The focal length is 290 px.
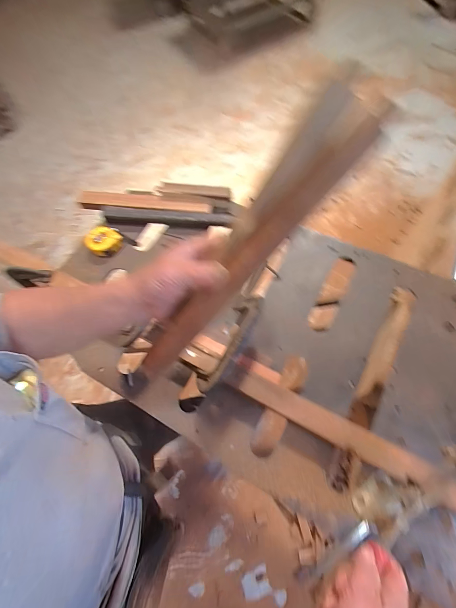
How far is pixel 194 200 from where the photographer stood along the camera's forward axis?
70.5cm

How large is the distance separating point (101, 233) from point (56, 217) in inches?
56.20

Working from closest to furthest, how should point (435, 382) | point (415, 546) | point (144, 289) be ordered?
point (144, 289) < point (415, 546) < point (435, 382)

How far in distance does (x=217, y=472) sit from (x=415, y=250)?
133.1 centimetres

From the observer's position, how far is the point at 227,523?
1106 mm

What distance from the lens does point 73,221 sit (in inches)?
69.96

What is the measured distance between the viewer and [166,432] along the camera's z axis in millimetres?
978

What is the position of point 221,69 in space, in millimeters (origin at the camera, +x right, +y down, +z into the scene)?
(-48, -1723, 2164)

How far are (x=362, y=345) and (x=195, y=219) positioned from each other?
0.46 meters

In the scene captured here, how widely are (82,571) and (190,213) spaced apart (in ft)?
2.06

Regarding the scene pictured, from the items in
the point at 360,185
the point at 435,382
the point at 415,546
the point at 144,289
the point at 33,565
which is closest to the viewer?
the point at 33,565

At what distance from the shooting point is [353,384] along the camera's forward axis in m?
0.53

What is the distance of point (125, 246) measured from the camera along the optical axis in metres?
0.69

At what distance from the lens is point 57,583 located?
0.763ft

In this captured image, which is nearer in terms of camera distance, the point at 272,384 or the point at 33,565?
the point at 33,565

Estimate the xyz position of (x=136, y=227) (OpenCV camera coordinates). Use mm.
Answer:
(-221, -185, 712)

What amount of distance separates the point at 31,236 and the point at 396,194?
2150 millimetres

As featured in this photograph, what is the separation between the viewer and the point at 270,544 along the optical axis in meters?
1.06

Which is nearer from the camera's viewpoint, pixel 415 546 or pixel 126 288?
pixel 126 288

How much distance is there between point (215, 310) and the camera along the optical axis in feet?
1.04

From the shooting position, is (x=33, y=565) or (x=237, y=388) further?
(x=237, y=388)

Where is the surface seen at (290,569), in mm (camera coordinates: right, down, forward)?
(217, 920, 1020)
